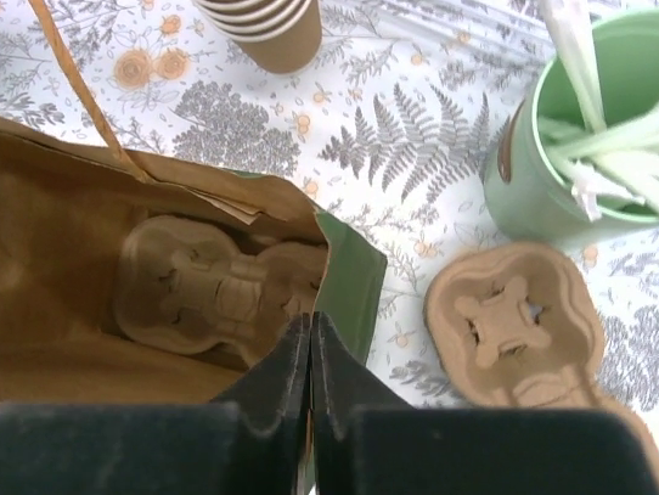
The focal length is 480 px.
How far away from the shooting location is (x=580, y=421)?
3.3 cm

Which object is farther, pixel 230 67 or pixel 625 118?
pixel 230 67

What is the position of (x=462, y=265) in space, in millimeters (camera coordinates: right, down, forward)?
(91, 13, 330)

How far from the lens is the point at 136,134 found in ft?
1.471

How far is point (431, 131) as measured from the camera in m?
0.402

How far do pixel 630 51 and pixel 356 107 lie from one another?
20.6 cm

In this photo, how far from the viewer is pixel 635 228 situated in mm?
244

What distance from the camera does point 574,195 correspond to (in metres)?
0.228

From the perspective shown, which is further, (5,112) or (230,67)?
(5,112)

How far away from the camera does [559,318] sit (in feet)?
1.077

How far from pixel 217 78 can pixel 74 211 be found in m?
0.194

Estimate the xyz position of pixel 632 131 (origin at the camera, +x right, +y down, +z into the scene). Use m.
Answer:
(0.164, -0.062, 0.263)

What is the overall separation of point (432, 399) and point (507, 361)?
0.069 metres

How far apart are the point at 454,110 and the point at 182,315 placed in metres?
0.279

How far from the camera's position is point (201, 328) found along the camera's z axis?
14.97 inches

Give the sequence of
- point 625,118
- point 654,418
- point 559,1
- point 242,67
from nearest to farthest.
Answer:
point 559,1, point 625,118, point 654,418, point 242,67

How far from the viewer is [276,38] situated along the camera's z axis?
1.139 ft

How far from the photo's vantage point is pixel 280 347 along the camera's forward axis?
11.1cm

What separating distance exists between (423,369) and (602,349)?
13.0 centimetres

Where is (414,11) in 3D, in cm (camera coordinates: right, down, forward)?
(7.2, -20.1, 41.5)

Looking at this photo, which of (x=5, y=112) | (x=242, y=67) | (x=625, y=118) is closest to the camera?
(x=625, y=118)

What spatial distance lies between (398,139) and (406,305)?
13.9 cm
